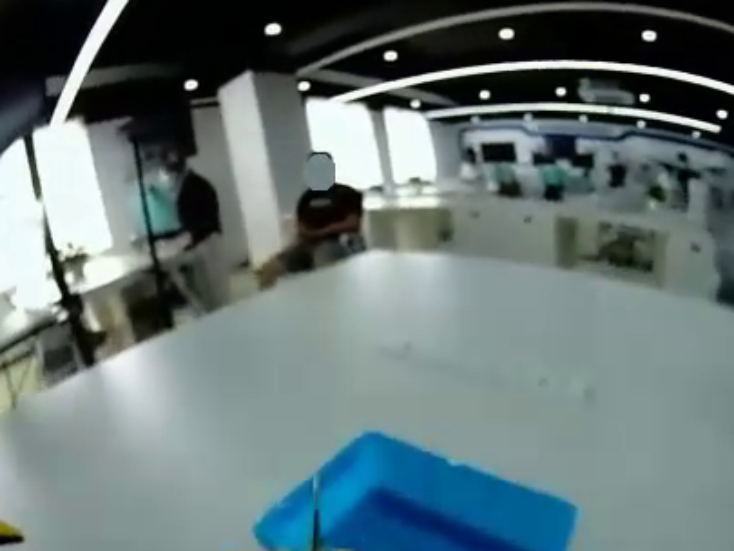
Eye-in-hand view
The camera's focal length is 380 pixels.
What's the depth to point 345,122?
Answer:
approx. 497.8 cm
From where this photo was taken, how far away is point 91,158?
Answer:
approx. 322.0 cm
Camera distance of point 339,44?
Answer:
approx. 334.8 cm
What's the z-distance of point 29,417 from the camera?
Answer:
approx. 41.1 cm
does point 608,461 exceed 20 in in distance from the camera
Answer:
no
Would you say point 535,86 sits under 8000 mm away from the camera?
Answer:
yes
